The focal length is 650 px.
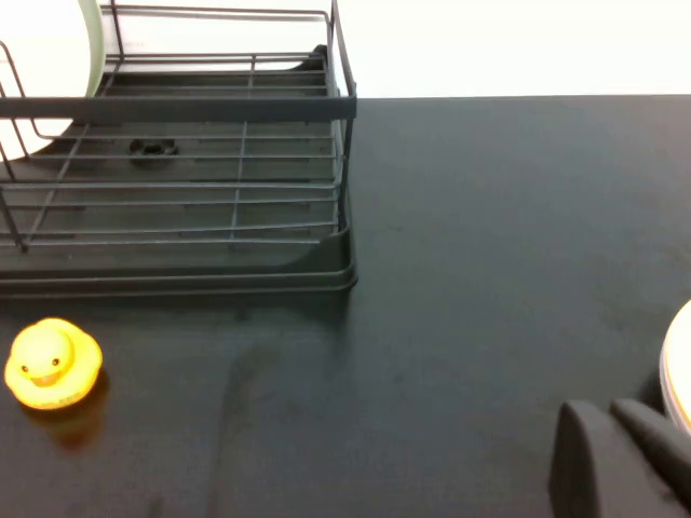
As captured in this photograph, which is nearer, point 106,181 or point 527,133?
point 106,181

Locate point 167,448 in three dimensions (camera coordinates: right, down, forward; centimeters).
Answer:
(-9.0, 9.0, 33.8)

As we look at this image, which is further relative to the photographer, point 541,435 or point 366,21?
point 366,21

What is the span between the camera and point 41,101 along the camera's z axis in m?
0.342

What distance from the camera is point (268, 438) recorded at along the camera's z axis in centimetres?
34.4

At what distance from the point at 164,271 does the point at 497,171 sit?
0.964 ft

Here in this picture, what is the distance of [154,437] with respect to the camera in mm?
342

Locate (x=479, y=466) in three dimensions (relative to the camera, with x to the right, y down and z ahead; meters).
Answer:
(0.070, 0.099, 0.338)

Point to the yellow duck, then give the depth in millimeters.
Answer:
[50,364], 345 millimeters

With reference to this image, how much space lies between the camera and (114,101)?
1.107 ft

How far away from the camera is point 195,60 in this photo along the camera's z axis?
675 mm

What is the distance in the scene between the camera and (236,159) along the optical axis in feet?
1.770

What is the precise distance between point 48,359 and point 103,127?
0.933 feet

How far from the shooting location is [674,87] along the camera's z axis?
736 millimetres

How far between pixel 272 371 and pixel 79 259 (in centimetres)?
15.4

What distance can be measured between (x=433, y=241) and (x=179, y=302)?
7.35 inches

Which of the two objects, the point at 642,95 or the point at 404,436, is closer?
the point at 404,436

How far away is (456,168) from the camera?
1.840ft
